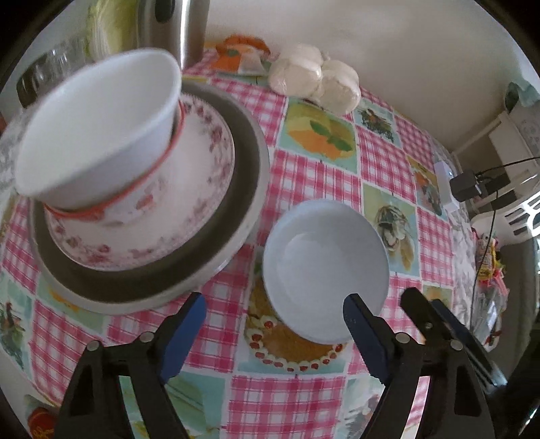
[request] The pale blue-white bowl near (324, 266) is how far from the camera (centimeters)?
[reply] around 17.8 centimeters
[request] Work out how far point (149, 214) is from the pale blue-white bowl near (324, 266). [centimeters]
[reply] around 15.5 centimeters
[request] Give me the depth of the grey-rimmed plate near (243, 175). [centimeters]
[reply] around 15.4 centimeters
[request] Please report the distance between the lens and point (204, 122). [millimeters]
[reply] around 168 millimeters
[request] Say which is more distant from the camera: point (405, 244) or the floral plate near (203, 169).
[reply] point (405, 244)
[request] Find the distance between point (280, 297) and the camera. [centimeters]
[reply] around 14.6 centimeters
